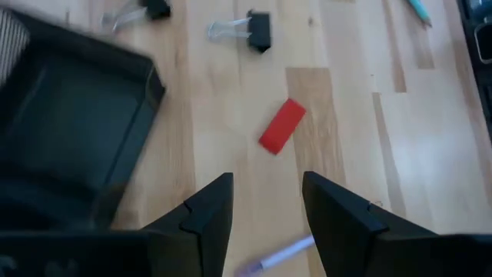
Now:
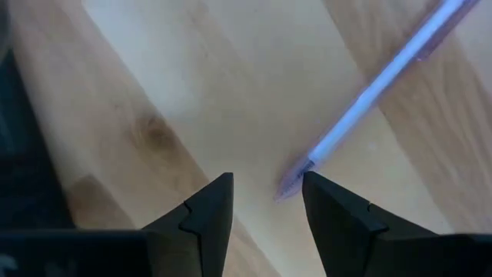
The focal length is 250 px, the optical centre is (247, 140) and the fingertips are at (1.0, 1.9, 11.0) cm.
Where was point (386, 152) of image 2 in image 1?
out of view
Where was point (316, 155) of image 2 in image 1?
[266, 264]
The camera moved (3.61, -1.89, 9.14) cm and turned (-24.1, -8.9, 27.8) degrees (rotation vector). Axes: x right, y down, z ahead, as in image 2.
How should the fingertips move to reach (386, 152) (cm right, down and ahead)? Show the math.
Same point in image 1: out of view, so can't triangulate
Estimated depth ≈ 12.3 cm
Right of the camera = (x - centre x) · depth / focal length = (386 - 247) · 12.3 / 250 = 6.8 cm
Down from the camera = (y - centre y) · depth / focal length = (152 - 140) · 12.3 / 250 = 0.6 cm
Offset = (right, down, depth) - fingertips = (6.8, 0.6, 12.3) - (1.0, 1.9, 11.0) = (5.8, -1.3, 1.3) cm
Is that point where the fingertips would close? no
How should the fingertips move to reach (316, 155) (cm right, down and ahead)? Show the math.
Same point in image 1: (266, 264)
Lens distortion: small
Corrected for the turn = (266, 264) rotated by (24.1, 8.9, -27.8) degrees = (330, 126)
Disparity in y = 126 - 155 = -29 px
Pixels from centre = 126 - 140 = -14 px
Depth = (focal length · move down - pixels from centre · move ahead) / disparity = (250 · (-1.89) - (-14) · 9.14) / (-29) = (-472.5 - (-127.96)) / (-29) = -344.54 / (-29) = 11.9 cm
Right of the camera = (x - centre x) · depth / focal length = (316 - 247) · 11.9 / 250 = 3.3 cm
Down from the camera = (y - centre y) · depth / focal length = (155 - 140) · 11.9 / 250 = 0.7 cm
Offset = (right, down, depth) - fingertips = (3.3, 0.7, 11.9) - (1.0, 1.9, 11.0) = (2.3, -1.2, 0.9) cm
Is that point where the fingertips would close? maybe
